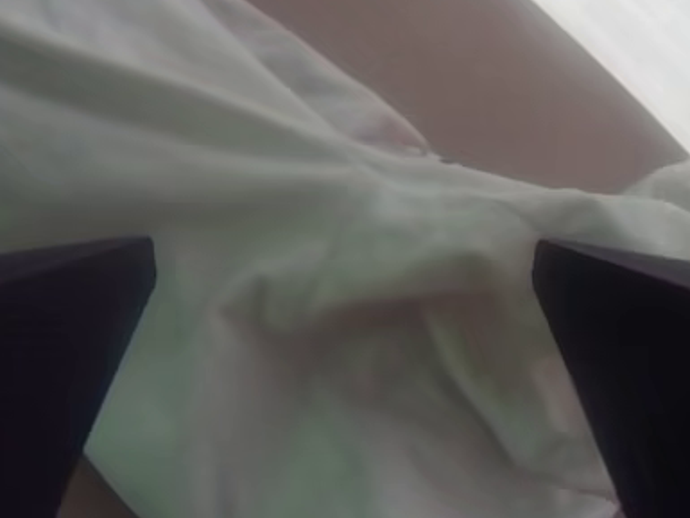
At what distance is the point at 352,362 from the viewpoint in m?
0.219

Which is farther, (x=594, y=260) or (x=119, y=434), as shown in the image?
(x=119, y=434)

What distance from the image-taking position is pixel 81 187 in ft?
0.635

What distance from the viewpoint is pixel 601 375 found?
0.291ft

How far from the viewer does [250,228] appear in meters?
0.202

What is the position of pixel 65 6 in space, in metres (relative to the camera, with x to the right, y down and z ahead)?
(-0.113, -0.094, 0.211)

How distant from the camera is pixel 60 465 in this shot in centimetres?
8.1

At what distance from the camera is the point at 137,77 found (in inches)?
7.83

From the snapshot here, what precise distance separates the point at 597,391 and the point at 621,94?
29.4cm

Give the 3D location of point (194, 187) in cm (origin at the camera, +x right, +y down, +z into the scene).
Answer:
(-4.9, -2.2, 19.7)

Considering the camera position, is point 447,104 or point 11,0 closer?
point 11,0

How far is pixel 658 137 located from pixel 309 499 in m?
0.277

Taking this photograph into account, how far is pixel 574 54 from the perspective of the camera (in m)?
0.330

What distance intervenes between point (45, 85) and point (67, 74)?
10 millimetres

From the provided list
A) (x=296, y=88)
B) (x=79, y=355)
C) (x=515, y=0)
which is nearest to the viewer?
(x=79, y=355)

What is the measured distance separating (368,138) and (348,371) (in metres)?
0.100

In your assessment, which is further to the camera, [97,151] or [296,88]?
[296,88]

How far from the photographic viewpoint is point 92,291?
0.087 m

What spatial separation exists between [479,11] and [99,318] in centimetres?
29.9

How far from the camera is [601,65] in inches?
13.13

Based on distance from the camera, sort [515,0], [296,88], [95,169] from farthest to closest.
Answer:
1. [515,0]
2. [296,88]
3. [95,169]

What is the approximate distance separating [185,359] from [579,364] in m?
0.139

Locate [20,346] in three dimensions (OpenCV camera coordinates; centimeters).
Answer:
(-4.0, 1.3, 7.0)
